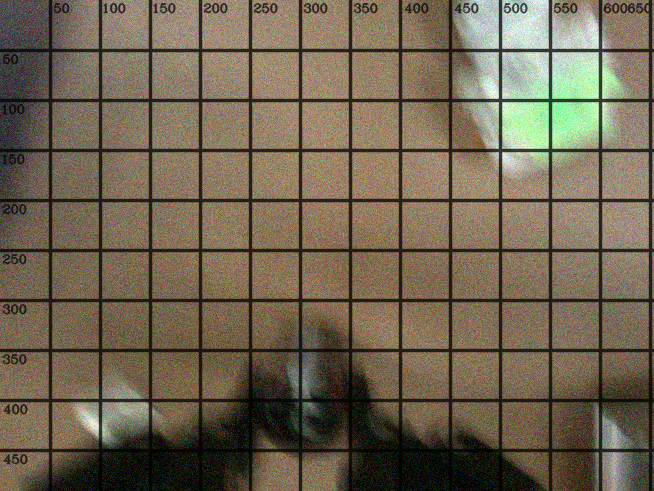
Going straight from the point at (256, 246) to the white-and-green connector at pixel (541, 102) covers 111 millimeters.
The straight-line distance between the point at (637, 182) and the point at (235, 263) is 157 millimeters.
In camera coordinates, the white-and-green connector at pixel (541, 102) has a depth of 116 millimeters.
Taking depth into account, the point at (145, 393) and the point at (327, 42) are 167 millimeters apart.
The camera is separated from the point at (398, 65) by 149 millimeters.
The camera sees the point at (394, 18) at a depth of 146 millimeters.
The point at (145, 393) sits 188 millimeters from the camera.
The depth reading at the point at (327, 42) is 149 millimeters.
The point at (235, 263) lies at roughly 171 millimeters from the camera.
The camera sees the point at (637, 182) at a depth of 153 millimeters.
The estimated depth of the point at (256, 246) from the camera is 168 millimeters.
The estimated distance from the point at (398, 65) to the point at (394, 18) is 15 millimeters.
